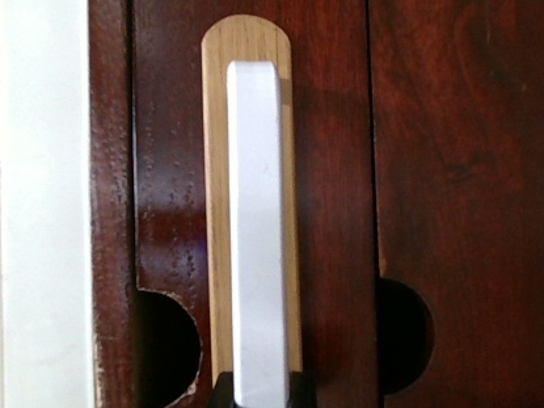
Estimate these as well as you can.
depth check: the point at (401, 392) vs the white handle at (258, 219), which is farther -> The point at (401, 392)
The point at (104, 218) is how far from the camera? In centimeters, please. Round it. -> 17 cm
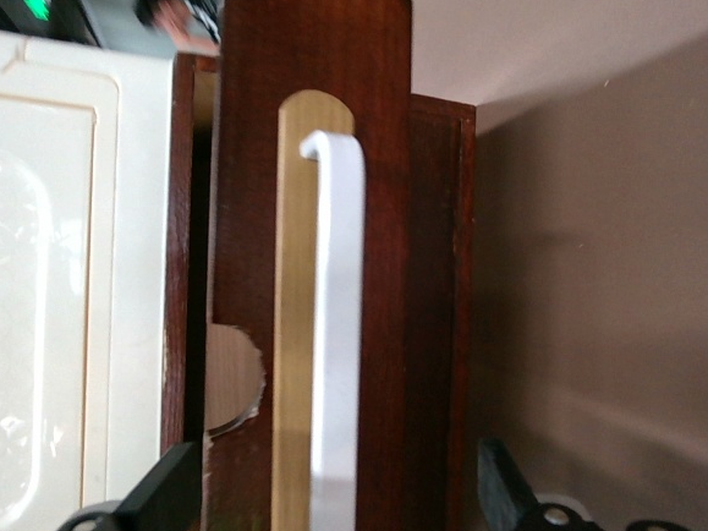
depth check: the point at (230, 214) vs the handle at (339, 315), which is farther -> The point at (230, 214)
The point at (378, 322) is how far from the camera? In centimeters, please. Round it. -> 19 cm
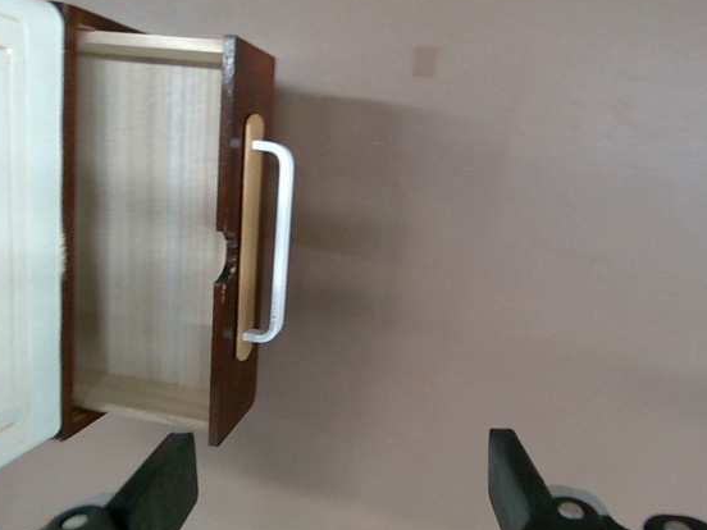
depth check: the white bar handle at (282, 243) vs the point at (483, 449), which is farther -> The point at (483, 449)
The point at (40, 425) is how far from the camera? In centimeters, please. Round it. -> 41 cm
